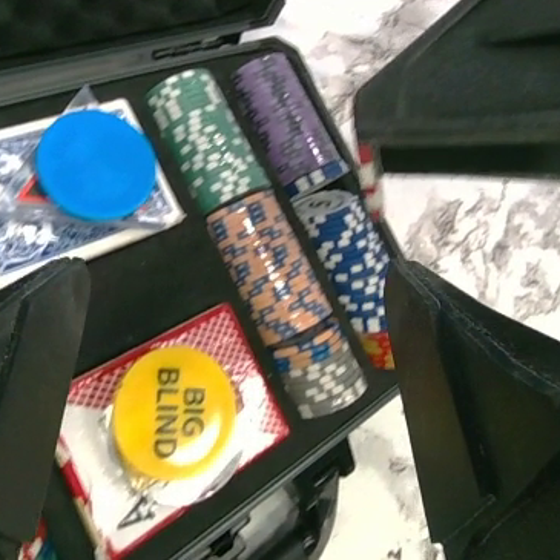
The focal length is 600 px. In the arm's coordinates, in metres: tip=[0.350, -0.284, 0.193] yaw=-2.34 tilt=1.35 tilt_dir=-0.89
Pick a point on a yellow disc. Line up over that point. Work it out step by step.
Yellow disc: at (175, 395)
Where the gripper would land: (104, 357)
Offset right in the image: about 0.024 m
Offset up in the image: about -0.016 m
Image right, in the arm's axes = (cos(yaw), sin(yaw)) = (cos(-2.34), sin(-2.34)) = (-0.696, -0.718)
Image up, in the arm's axes = (-sin(yaw), cos(yaw)) = (0.718, -0.696)
Move = offset right * image right + offset up * image up = 0.024 * (-0.696, -0.718) + (-0.016) * (0.718, -0.696) = (-0.028, -0.006) m
Target = tip + move = (0.350, -0.284) + (-0.028, -0.006) = (0.322, -0.290) m
Length of the move = sqrt((-0.028)^2 + (-0.006)^2) = 0.029 m
Already lined up (within 0.02 m)? 0.029 >= 0.02, so no
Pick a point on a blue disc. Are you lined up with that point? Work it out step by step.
Blue disc: at (94, 160)
Where the gripper would land: (104, 357)
Offset right in the image: about -0.019 m
Offset up in the image: about 0.075 m
Image right, in the arm's axes = (cos(yaw), sin(yaw)) = (cos(-2.34), sin(-2.34)) = (-0.696, -0.718)
Image up, in the arm's axes = (-sin(yaw), cos(yaw)) = (0.718, -0.696)
Move = offset right * image right + offset up * image up = -0.019 * (-0.696, -0.718) + 0.075 * (0.718, -0.696) = (0.067, -0.039) m
Target = tip + move = (0.350, -0.284) + (0.067, -0.039) = (0.417, -0.323) m
Length of the move = sqrt(0.067^2 + (-0.039)^2) = 0.078 m
Lined up (within 0.02 m)? 0.078 >= 0.02, so no
